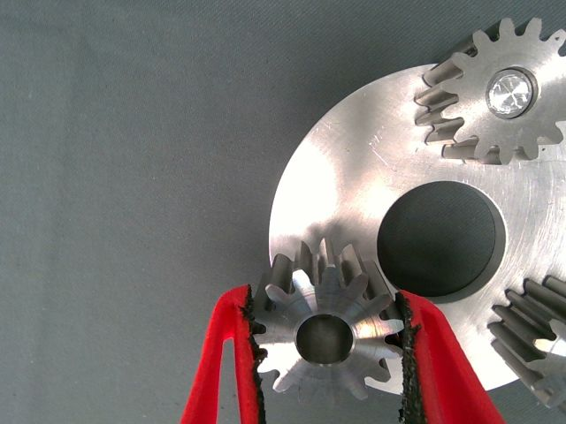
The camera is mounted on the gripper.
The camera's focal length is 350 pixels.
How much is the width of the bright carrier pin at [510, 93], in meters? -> 0.015
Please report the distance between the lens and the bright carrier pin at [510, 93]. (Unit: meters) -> 0.101
